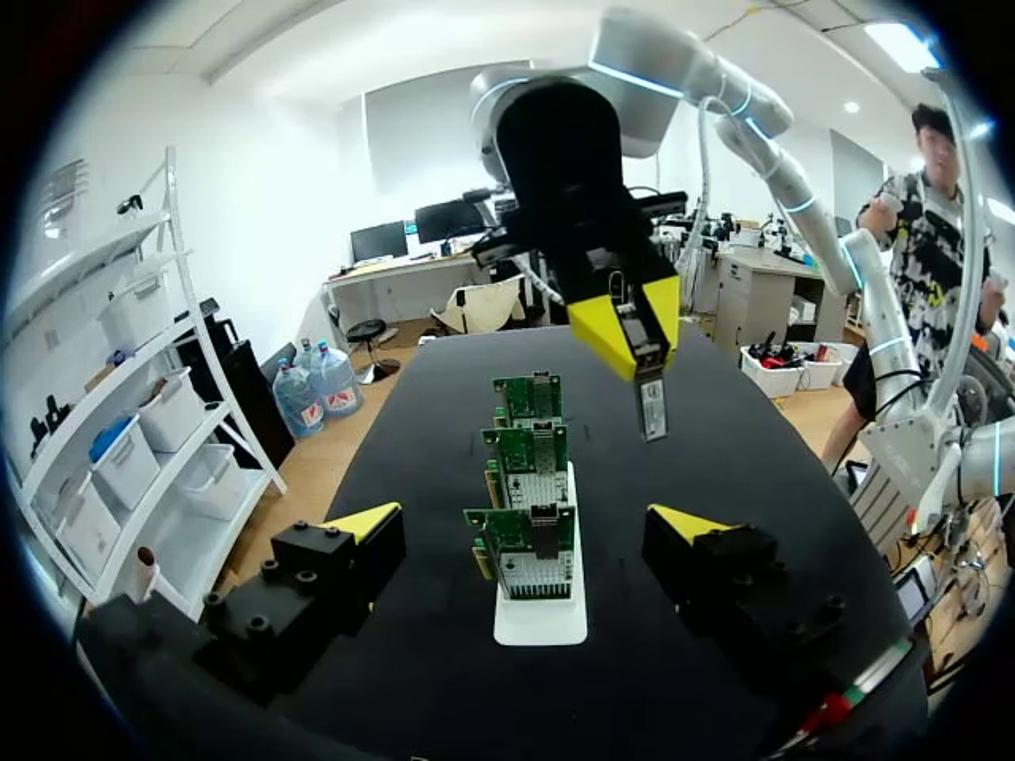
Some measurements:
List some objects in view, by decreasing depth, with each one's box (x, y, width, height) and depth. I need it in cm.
white desk: [322, 254, 168, 77], 309.0 cm
black computer monitor: [350, 220, 58, 42], 279.0 cm
black computer monitor: [416, 200, 69, 43], 261.8 cm
black stool: [346, 319, 54, 65], 213.1 cm
large plastic water bottle: [311, 341, 52, 76], 178.4 cm
beige chair: [431, 274, 94, 59], 176.2 cm
large plastic water bottle: [273, 358, 51, 80], 165.1 cm
white storage bin: [741, 347, 61, 51], 153.5 cm
green circuit board: [493, 371, 70, 57], 31.6 cm
green circuit board: [482, 423, 86, 51], 24.6 cm
white plastic base: [493, 463, 94, 184], 23.7 cm

